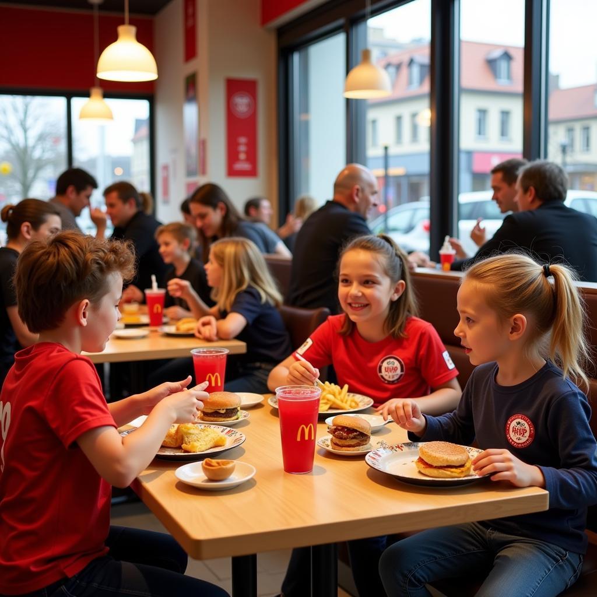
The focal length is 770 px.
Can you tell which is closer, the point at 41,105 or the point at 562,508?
the point at 562,508

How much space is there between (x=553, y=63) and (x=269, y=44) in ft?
12.9

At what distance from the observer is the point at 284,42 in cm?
770

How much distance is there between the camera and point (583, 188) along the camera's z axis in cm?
441

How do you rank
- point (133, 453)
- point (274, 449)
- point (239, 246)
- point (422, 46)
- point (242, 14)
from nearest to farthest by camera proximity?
point (133, 453), point (274, 449), point (239, 246), point (422, 46), point (242, 14)

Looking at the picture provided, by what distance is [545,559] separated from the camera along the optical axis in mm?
1806

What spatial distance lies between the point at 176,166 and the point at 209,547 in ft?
27.0

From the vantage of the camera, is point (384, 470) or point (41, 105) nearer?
point (384, 470)

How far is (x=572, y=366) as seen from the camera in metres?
1.91

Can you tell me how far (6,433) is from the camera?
5.65 ft

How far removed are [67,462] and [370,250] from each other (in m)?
1.36

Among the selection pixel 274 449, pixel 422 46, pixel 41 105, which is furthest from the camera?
pixel 41 105

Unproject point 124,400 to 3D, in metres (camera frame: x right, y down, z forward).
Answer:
(-0.45, 0.27, 2.02)

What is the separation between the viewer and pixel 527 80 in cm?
468

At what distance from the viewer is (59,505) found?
1.63m

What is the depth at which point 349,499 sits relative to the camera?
1.55 m

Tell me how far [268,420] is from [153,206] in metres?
8.17

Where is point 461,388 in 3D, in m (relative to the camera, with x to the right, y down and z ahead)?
(0.61, 0.34, 2.91)

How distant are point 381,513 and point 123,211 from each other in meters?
4.83

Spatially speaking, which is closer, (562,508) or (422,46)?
(562,508)

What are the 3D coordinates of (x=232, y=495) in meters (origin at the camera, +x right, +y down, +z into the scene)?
(-0.13, 0.40, 1.58)

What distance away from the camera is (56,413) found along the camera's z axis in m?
1.61

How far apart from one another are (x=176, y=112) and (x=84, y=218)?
76.3 inches
